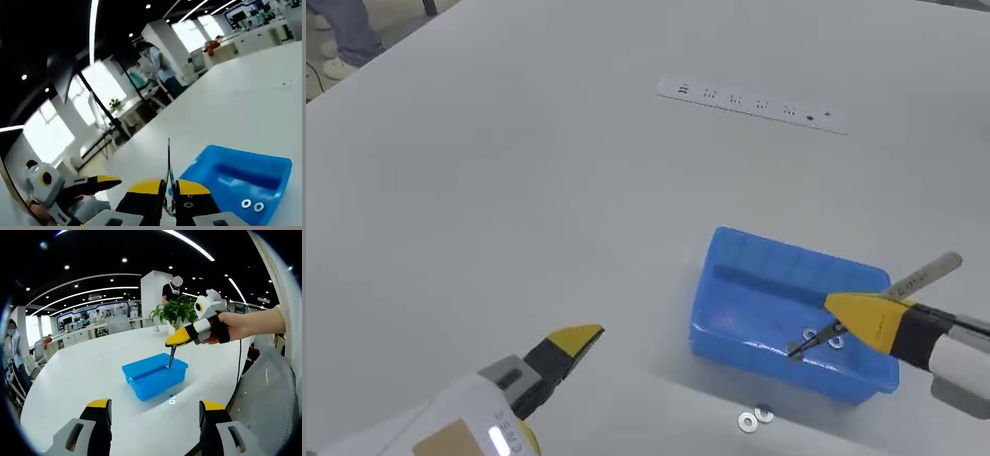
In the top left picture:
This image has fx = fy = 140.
**The spot at pixel (93, 140) is how far from the camera? I need it in cm. Just the number.**
85

**I'm checking: the spot at pixel (123, 161) further than 96cm from the camera?**
no

**How far does the spot at pixel (227, 154) lie from the point of view of this shot? I need it in cm. Just the number.**
21

**Please give distance of the spot at pixel (101, 163) from the spot at pixel (136, 150). I need it in cm. Just the number.**
278

**Depth reading at the spot at pixel (101, 163)? I need it in cm. Just the number.**
292

**How long would a straight line from the spot at pixel (123, 161) to the spot at pixel (231, 102) be? I need it in cm. Just the number.**
49

